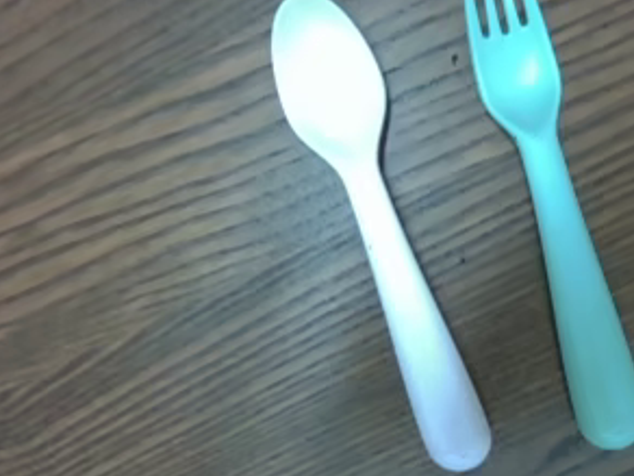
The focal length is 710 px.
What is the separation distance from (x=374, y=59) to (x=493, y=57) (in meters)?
0.038

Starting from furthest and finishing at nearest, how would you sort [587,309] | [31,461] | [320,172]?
1. [31,461]
2. [320,172]
3. [587,309]

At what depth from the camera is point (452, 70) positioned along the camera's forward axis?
226mm

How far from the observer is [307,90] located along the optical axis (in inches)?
8.86

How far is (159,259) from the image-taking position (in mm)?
246

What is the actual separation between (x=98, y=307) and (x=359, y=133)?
0.355ft

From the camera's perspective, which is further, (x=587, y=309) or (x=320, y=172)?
(x=320, y=172)

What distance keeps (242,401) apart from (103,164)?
0.093 meters

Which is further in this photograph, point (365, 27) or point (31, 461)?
point (31, 461)

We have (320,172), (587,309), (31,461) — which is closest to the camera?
(587,309)

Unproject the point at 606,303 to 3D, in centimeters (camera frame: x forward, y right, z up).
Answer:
(21.3, 9.2, -2.0)

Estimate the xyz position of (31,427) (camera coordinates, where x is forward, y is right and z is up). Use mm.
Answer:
(256, -100, -67)

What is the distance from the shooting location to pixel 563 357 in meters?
0.219

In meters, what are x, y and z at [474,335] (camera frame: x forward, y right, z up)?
(0.227, 0.052, -0.032)

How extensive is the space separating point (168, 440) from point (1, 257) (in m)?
0.086

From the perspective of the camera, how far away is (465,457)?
0.733ft

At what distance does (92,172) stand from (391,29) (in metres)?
0.111

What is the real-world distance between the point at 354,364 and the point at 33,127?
135 mm

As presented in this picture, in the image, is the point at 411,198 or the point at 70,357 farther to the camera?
the point at 70,357

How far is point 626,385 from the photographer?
21.2 centimetres

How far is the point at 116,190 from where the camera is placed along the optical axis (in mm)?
248

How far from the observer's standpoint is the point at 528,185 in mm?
222

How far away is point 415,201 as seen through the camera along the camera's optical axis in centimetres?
22.9
